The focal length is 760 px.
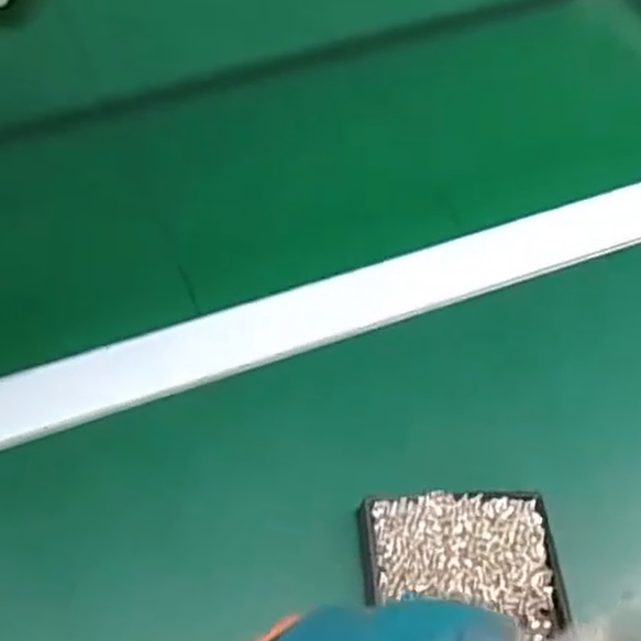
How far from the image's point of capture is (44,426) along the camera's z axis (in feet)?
1.30

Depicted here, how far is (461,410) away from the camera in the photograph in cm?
47.7

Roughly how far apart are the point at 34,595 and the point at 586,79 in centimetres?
60.3

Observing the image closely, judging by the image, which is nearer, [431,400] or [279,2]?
[431,400]

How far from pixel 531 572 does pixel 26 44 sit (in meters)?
0.53

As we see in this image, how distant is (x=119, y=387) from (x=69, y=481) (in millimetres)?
64

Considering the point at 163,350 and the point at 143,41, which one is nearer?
the point at 163,350

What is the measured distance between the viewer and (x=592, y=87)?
0.69 m

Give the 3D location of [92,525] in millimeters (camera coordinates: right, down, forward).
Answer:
(-139, 126, 449)

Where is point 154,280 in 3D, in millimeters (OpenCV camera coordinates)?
(-163, -38, 732)

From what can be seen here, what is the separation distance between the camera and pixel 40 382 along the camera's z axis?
1.301 feet

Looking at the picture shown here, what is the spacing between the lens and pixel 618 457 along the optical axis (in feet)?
1.63

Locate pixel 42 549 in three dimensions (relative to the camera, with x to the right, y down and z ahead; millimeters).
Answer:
(-163, 135, 427)

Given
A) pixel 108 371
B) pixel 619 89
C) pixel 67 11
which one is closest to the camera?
pixel 108 371

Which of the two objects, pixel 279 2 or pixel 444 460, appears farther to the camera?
pixel 279 2

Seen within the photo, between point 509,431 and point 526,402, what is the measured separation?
20mm

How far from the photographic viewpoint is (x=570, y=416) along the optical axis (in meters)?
0.49

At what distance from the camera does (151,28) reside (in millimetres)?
706

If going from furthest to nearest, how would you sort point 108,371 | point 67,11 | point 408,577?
point 67,11 → point 108,371 → point 408,577

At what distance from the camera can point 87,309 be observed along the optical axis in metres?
0.68

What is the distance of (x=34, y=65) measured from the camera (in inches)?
24.03

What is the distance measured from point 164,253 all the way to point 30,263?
157 mm

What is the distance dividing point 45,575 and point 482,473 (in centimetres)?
27.5
